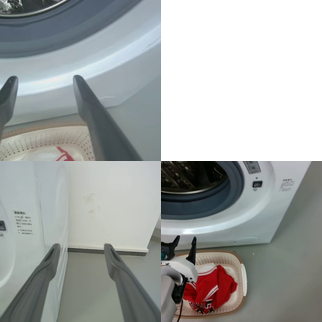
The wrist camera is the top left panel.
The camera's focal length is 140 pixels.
* **pixel (63, 132) → the basket at (44, 141) length:** 67 mm
* **the basket at (44, 141) camera distance:** 376 mm
* **pixel (155, 119) depth (from camera):** 572 mm
